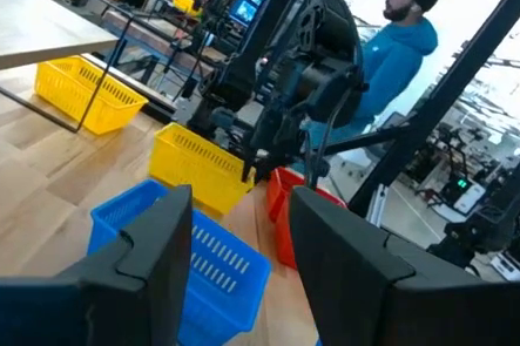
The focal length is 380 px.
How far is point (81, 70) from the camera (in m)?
0.648
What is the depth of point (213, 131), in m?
0.775
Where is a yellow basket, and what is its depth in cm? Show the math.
Pixel: (190, 162)
Edge pixels: (155, 140), (240, 199)
Apparent span = sqrt((240 - 155)^2 + (199 - 140)^2) = 103 px
Actual span: about 14.8 cm
Distance from the camera = focal length * actual span / apparent span = 380 * 14.8 / 103 = 54.6 cm
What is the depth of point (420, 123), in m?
0.737
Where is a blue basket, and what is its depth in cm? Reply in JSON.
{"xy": [229, 271], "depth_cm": 39.8}
